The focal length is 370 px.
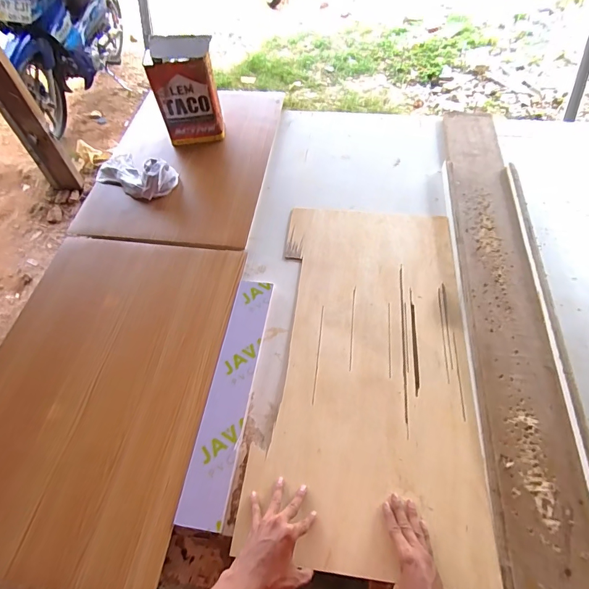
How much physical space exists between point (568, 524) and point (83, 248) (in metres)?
1.161

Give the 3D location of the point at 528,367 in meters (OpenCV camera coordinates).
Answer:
(0.466, 0.146, 0.743)

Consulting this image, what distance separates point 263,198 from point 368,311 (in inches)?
17.91

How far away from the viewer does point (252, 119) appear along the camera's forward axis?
50.24 inches

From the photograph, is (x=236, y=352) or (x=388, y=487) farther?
(x=236, y=352)

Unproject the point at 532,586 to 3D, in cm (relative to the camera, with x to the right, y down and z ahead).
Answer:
(35.5, 43.6, 55.5)

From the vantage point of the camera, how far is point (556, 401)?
70.3cm

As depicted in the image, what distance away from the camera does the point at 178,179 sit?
109.3 centimetres

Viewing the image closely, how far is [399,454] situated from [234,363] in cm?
35.6

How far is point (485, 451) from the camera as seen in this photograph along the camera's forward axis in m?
0.648

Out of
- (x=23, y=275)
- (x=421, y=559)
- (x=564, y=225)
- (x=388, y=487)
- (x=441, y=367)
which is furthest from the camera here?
(x=23, y=275)

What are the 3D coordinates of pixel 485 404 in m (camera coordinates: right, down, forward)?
(0.354, 0.203, 0.690)

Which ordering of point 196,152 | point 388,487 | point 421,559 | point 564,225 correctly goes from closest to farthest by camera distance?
point 421,559
point 388,487
point 564,225
point 196,152

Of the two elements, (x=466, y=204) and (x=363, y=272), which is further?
(x=466, y=204)

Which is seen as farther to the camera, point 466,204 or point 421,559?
point 466,204

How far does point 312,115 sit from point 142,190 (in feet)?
2.096

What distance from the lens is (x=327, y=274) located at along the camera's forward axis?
90.8 centimetres

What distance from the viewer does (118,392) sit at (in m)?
0.746

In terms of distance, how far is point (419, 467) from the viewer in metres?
0.646

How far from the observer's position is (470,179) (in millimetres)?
1057

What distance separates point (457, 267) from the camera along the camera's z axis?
886 millimetres

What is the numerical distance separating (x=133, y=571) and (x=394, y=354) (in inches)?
23.30

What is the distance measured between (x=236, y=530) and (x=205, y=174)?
94.7cm
